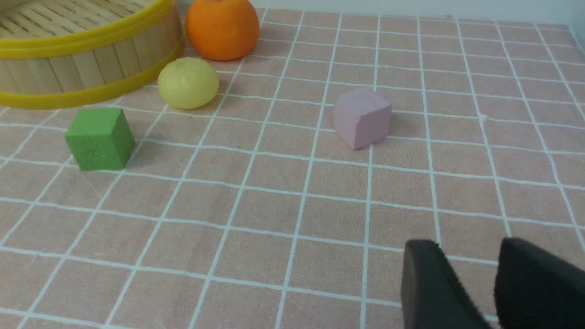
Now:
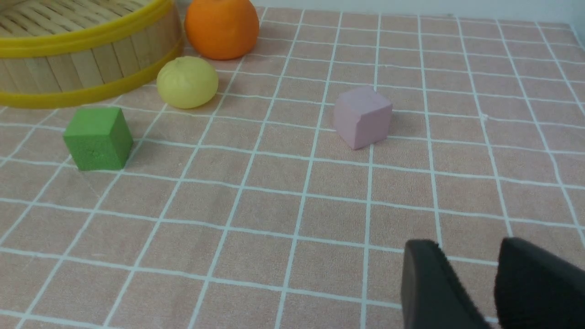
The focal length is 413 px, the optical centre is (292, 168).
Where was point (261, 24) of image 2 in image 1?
[261, 26]
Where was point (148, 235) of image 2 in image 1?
[149, 234]
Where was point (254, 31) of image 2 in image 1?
[254, 32]
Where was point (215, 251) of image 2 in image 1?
[216, 250]
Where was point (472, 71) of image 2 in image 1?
[471, 72]
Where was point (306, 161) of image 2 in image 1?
[306, 162]
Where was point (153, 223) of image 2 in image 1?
[155, 222]
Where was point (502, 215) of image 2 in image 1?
[500, 215]
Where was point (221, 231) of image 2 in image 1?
[222, 230]
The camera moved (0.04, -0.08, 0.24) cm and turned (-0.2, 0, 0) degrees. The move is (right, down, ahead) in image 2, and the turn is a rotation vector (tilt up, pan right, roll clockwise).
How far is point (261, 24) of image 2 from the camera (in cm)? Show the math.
In image 1: (261, 26)
Lens distortion: small
With the camera's turn undone = (261, 26) rotated by (0.2, 0, 0) degrees = (261, 24)
Shift in x = 261 − 261 = 0 px, too small to triangulate
Depth ≈ 52.7 cm
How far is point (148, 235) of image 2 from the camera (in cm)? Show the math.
In image 1: (149, 234)
Lens distortion: small
With the camera's turn undone = (149, 234) rotated by (0.2, 0, 0) degrees = (149, 233)
Shift in y = 233 − 235 = -2 px, too small to triangulate
Depth ≈ 29.0 cm
